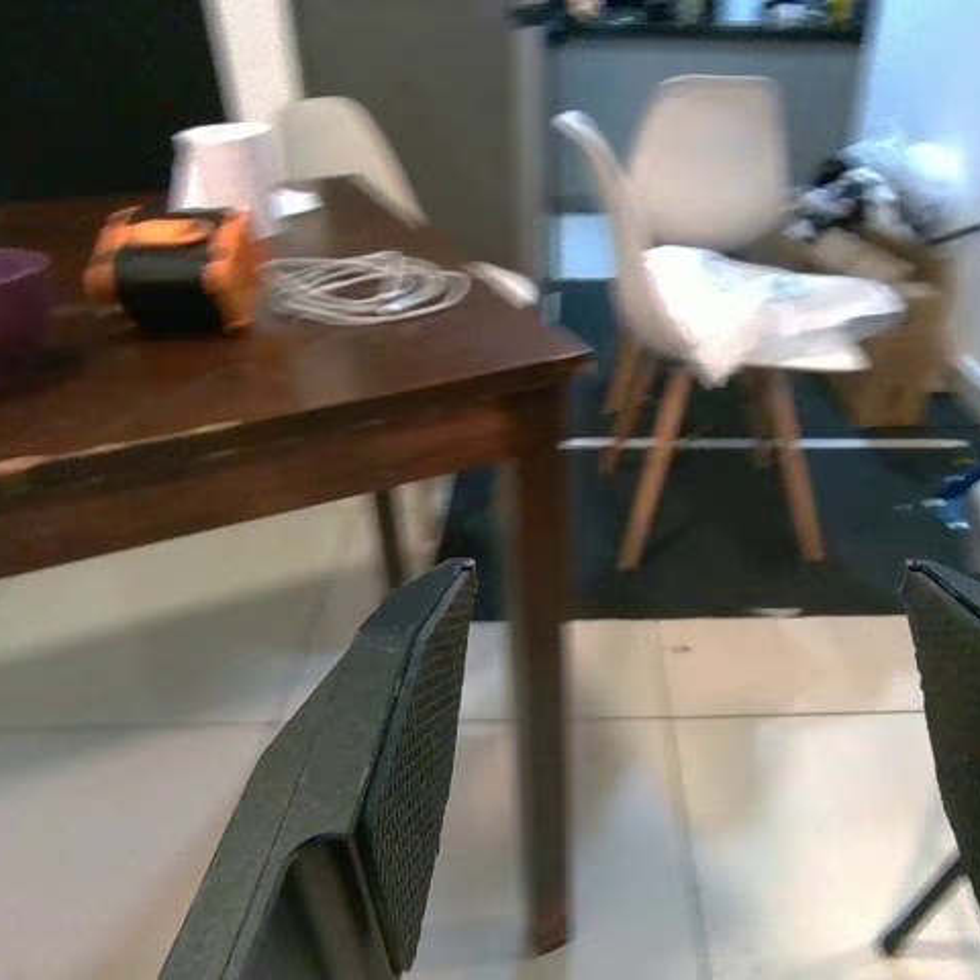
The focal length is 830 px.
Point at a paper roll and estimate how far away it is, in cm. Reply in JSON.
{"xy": [223, 168], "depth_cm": 72.5}
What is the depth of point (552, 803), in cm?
74.6
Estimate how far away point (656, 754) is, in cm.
108.7
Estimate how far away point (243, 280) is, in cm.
56.7
